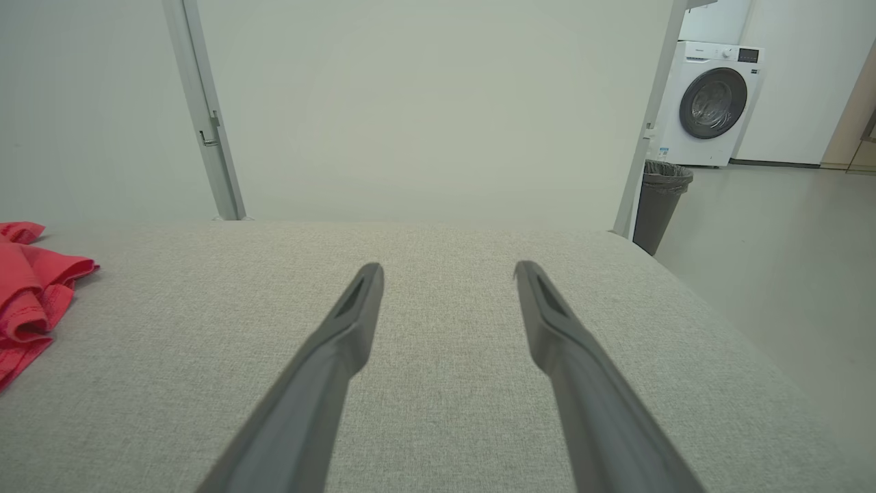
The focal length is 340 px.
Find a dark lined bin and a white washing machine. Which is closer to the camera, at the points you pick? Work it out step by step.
Dark lined bin: pixel (658, 206), depth ~ 111.1 cm
White washing machine: pixel (712, 103), depth ~ 239.1 cm
Compare the depths: 111.1 < 239.1
Closer to the camera: dark lined bin
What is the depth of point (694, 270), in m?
1.298
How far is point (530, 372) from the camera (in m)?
0.262
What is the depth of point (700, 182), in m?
2.270
